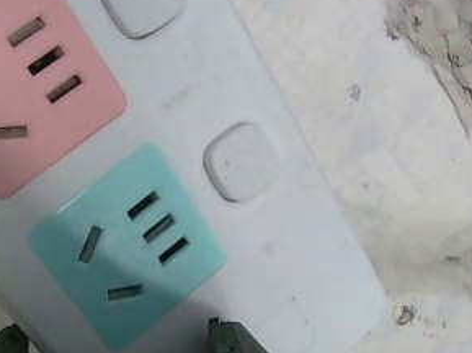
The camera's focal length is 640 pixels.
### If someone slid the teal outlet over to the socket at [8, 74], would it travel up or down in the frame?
Up.

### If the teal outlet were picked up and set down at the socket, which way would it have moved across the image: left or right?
Left.

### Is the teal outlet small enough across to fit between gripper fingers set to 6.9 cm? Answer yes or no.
Yes.

